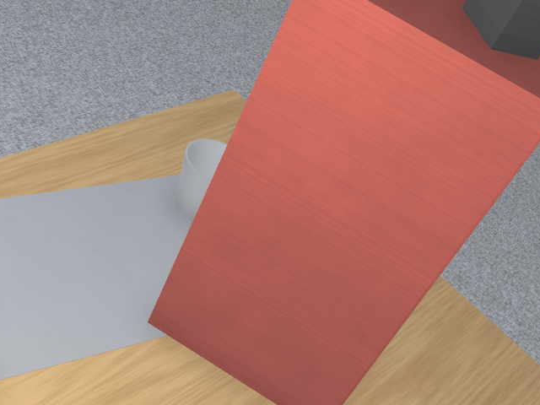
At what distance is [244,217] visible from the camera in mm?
851

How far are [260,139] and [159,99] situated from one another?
5.531 ft

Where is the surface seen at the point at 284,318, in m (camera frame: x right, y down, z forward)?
(0.016, 0.122, 0.898)

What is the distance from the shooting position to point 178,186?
44.63 inches

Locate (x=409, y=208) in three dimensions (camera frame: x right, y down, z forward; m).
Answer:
(0.126, 0.006, 0.774)

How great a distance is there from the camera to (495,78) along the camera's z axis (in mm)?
684

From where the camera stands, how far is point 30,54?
2.36 meters

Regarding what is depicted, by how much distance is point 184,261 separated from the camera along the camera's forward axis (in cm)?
91.3

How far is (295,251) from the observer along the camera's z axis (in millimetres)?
848

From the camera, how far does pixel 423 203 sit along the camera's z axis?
0.77m

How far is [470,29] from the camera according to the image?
72.9 cm

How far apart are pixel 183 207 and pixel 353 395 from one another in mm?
329

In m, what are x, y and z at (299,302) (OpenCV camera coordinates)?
(0.031, 0.103, 0.879)

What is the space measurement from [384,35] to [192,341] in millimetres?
439

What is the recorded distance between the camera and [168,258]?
1070 mm

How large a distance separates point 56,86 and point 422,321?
1.46 m
